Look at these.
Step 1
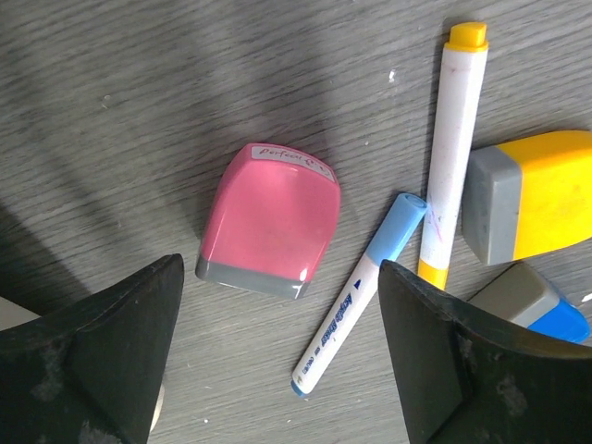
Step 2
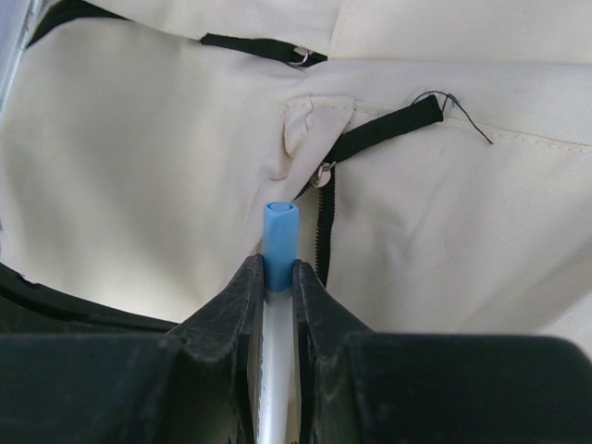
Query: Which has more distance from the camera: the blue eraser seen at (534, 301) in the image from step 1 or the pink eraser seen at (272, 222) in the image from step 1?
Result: blue eraser
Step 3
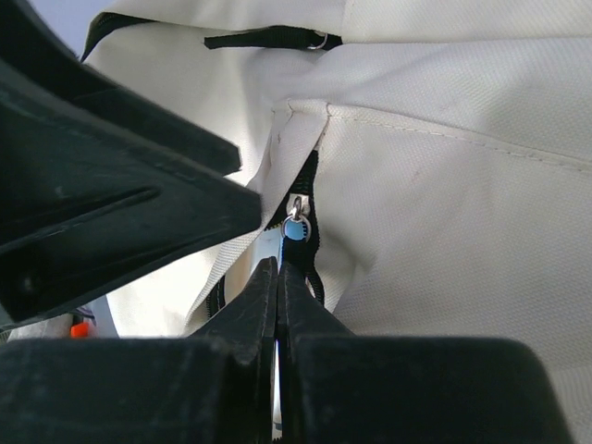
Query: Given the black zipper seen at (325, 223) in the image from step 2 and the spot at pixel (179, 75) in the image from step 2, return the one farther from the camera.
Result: spot at pixel (179, 75) in the image from step 2
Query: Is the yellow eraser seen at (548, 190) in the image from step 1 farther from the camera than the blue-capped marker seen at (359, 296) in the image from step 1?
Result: Nope.
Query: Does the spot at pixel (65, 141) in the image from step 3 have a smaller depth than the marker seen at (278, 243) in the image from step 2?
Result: Yep.
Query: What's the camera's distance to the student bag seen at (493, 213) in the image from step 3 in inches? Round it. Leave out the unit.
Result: 5
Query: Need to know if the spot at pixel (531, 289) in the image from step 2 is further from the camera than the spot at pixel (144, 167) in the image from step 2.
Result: Nope.
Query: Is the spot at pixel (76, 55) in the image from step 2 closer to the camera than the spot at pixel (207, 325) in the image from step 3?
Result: Nope.
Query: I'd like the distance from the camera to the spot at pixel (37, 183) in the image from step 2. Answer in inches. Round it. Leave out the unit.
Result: 9
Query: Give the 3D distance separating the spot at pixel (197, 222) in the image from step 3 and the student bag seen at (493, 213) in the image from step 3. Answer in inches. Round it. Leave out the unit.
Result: 4
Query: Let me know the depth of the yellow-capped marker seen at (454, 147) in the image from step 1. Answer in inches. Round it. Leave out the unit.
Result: 5
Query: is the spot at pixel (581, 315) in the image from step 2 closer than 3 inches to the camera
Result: Nope.
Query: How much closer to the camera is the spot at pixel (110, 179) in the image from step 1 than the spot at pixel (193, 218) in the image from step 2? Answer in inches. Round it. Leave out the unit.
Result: 3
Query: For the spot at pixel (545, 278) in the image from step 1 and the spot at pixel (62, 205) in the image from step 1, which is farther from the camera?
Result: spot at pixel (545, 278) in the image from step 1
